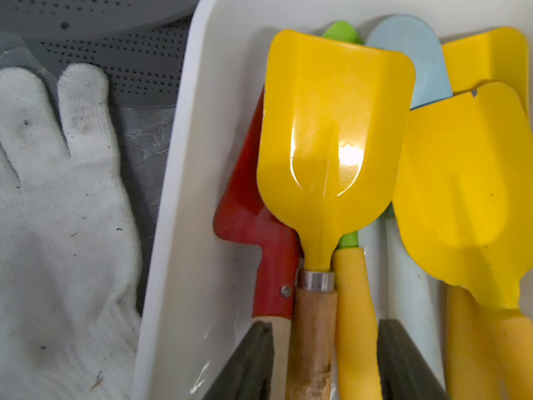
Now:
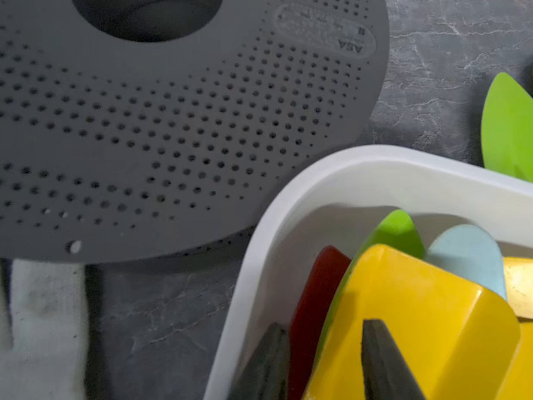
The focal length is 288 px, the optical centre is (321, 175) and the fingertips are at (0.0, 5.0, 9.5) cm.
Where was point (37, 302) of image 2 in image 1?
[78, 123]
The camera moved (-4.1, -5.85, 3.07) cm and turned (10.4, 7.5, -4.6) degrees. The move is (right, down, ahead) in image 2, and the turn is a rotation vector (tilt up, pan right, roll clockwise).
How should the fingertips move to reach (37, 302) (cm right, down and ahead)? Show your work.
In image 1: (78, 123)
Lens distortion: small, but non-square pixels can throw off triangulation
Estimated depth: about 11.7 cm
Right of the camera: about -11.6 cm
Down from the camera: about 4.8 cm
Offset = (right, down, depth) - fingertips = (-11.6, 4.8, 11.7) - (0.0, 5.0, 9.5) = (-11.6, -0.2, 2.2) cm
Between the fingers? no
